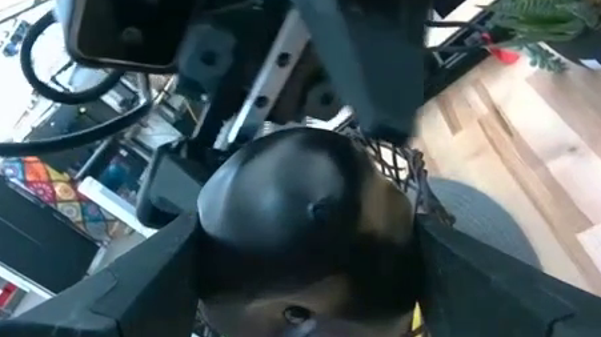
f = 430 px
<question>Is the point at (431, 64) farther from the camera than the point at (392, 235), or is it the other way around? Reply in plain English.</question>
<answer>The point at (431, 64) is more distant.</answer>
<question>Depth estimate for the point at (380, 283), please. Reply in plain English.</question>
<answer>Roughly 0.091 m.</answer>
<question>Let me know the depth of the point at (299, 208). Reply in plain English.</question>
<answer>Approximately 0.087 m.</answer>
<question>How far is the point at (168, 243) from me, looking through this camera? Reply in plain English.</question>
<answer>I'd say 0.085 m.</answer>
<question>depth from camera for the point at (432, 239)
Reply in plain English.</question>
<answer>About 0.095 m.</answer>
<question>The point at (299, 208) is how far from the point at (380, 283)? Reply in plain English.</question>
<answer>About 0.023 m.</answer>
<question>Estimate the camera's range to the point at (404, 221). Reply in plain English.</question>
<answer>Looks like 0.099 m.</answer>
